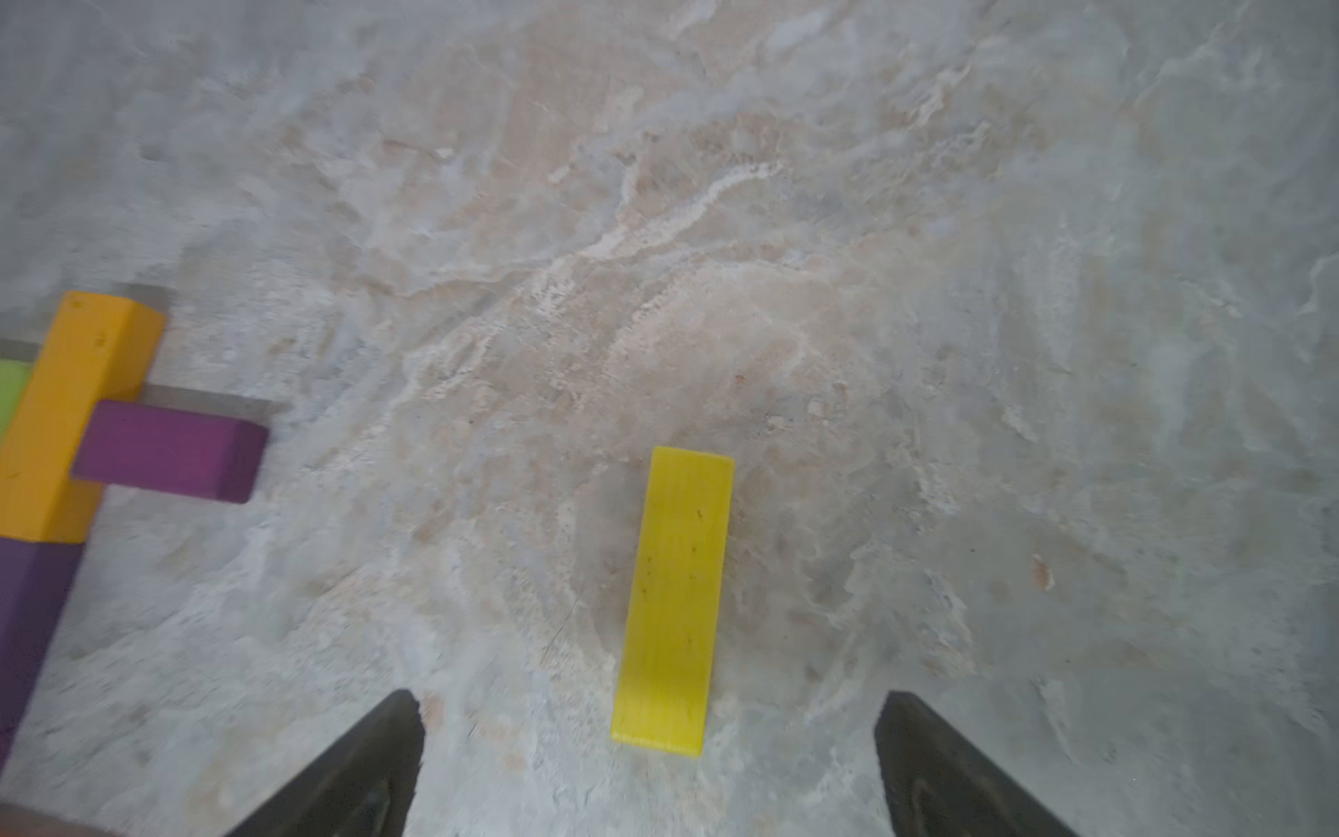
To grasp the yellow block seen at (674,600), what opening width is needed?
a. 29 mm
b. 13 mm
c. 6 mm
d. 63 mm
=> a
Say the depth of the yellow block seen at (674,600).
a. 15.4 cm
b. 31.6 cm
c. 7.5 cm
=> a
